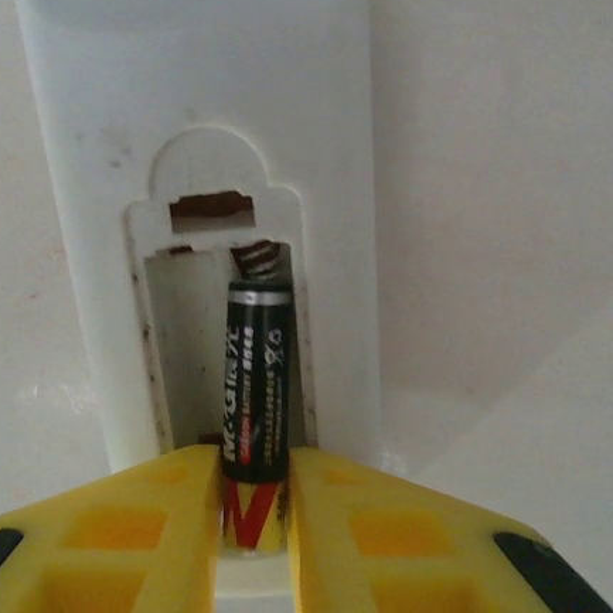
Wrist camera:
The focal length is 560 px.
Suppose the image is rotated 180 degrees. Which of the white remote @ (210,119) or the black battery @ (258,387) would end up nearer the top edge? -> the black battery
Which is nearer to bumping into the bottom border of the picture: the white remote @ (210,119) or the black battery @ (258,387)? -> the black battery
If arms enter from the left and right edges of the photo and the nearer arm always does the grasp, should the right arm take the white remote @ (210,119)? -> no
